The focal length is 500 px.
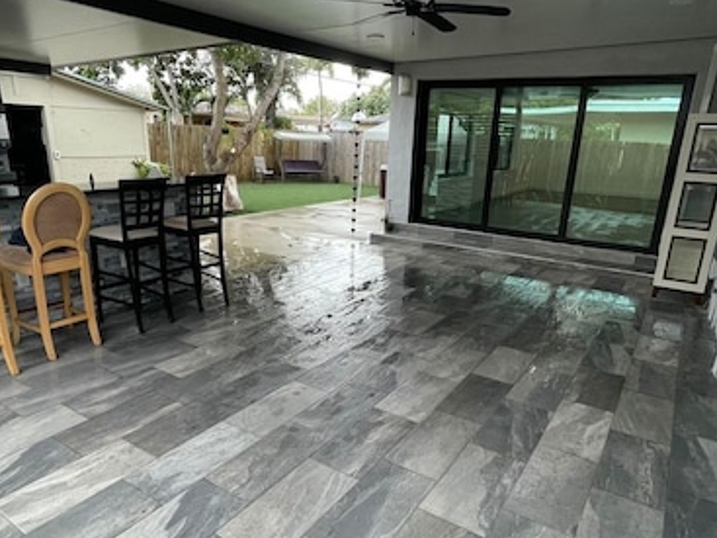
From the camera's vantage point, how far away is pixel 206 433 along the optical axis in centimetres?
248

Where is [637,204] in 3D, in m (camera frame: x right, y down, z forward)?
(3.37, -0.75, 6.15)

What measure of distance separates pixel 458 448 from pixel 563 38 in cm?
474

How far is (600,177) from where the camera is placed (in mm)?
6321

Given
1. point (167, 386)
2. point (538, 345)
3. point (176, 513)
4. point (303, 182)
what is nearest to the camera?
point (176, 513)

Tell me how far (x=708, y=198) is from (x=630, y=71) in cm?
173

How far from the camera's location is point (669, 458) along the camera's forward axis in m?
2.39

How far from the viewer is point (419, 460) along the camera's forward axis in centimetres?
233

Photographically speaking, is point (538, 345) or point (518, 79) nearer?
point (538, 345)

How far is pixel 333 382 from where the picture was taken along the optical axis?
308 cm

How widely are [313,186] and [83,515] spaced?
13.8 metres

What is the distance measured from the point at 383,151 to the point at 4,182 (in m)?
11.6

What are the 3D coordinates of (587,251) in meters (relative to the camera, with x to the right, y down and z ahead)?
(2.82, -0.19, 6.26)

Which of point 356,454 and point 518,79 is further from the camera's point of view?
point 518,79

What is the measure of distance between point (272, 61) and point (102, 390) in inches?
475

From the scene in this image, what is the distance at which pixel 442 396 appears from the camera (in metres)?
2.96

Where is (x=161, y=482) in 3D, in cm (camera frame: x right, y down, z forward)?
(-85, 92, 211)

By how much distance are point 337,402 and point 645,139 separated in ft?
17.1

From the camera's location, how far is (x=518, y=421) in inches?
106

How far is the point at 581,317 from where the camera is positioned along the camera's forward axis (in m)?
4.41

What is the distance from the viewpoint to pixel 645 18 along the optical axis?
4593mm

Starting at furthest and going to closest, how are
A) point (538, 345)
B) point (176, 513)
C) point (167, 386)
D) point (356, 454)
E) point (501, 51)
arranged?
point (501, 51), point (538, 345), point (167, 386), point (356, 454), point (176, 513)

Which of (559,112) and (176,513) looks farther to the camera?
(559,112)
